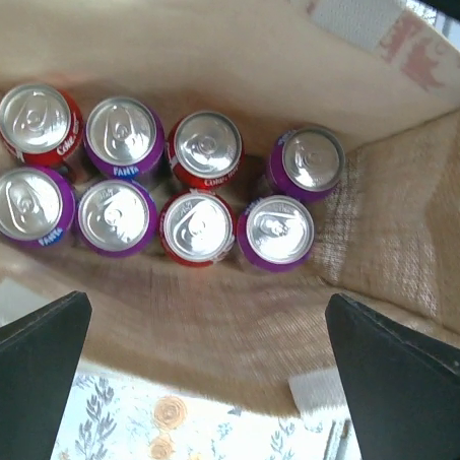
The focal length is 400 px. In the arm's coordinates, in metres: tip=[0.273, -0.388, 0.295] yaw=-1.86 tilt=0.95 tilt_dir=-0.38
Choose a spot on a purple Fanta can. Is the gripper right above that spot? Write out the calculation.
Purple Fanta can: pixel (275, 233)
Spot straight below the gripper: (177, 285)
Offset right in the picture ≈ 0.073 m
Offset up in the picture ≈ 0.044 m
Picture right, in the arm's axes = (cos(yaw), sin(yaw)) = (cos(-1.86), sin(-1.86)) = (-0.285, -0.958)
Picture up, in the arm's axes = (-sin(yaw), cos(yaw)) = (0.958, -0.285)
Move = offset right × picture right + offset up × picture up = 0.073 × (-0.285, -0.958) + 0.044 × (0.958, -0.285) = (0.021, -0.082) m
Goal = tip + move = (0.273, -0.388) + (0.021, -0.082) = (0.294, -0.470) m
Length of the move = √(0.021² + (-0.082)²) = 0.085 m
Lined up (within 0.02 m)? 0.085 ≥ 0.02, so no
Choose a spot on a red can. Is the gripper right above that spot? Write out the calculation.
Red can: pixel (205, 141)
Spot straight below the gripper: (177, 285)
Offset right in the picture ≈ 0.018 m
Offset up in the picture ≈ 0.116 m
Picture right, in the arm's axes = (cos(yaw), sin(yaw)) = (cos(-1.86), sin(-1.86)) = (-0.285, -0.958)
Picture up, in the arm's axes = (-sin(yaw), cos(yaw)) = (0.958, -0.285)
Move = offset right × picture right + offset up × picture up = 0.018 × (-0.285, -0.958) + 0.116 × (0.958, -0.285) = (0.106, -0.050) m
Goal = tip + move = (0.273, -0.388) + (0.106, -0.050) = (0.379, -0.438) m
Length of the move = √(0.106² + (-0.050)²) = 0.117 m
Lined up (within 0.02 m)? 0.117 ≥ 0.02, so no
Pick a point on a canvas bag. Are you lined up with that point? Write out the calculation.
Canvas bag: pixel (381, 241)
Spot straight below the gripper: (177, 285)
Offset right in the picture ≈ 0.135 m
Offset up in the picture ≈ 0.034 m
Picture right, in the arm's axes = (cos(yaw), sin(yaw)) = (cos(-1.86), sin(-1.86)) = (-0.285, -0.958)
Picture up, in the arm's axes = (-sin(yaw), cos(yaw)) = (0.958, -0.285)
Move = offset right × picture right + offset up × picture up = 0.135 × (-0.285, -0.958) + 0.034 × (0.958, -0.285) = (-0.006, -0.139) m
Goal = tip + move = (0.273, -0.388) + (-0.006, -0.139) = (0.267, -0.527) m
Length of the move = √((-0.006)² + (-0.139)²) = 0.139 m
Lined up (within 0.02 m)? 0.139 ≥ 0.02, so no
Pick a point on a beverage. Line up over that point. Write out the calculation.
Beverage: pixel (31, 202)
Spot straight below the gripper: (177, 285)
Offset right in the picture ≈ -0.114 m
Offset up in the picture ≈ 0.064 m
Picture right, in the arm's axes = (cos(yaw), sin(yaw)) = (cos(-1.86), sin(-1.86)) = (-0.285, -0.958)
Picture up, in the arm's axes = (-sin(yaw), cos(yaw)) = (0.958, -0.285)
Move = offset right × picture right + offset up × picture up = -0.114 × (-0.285, -0.958) + 0.064 × (0.958, -0.285) = (0.094, 0.091) m
Goal = tip + move = (0.273, -0.388) + (0.094, 0.091) = (0.367, -0.297) m
Length of the move = √(0.094² + 0.091²) = 0.131 m
Lined up already (within 0.02 m)? 0.131 ≥ 0.02, so no
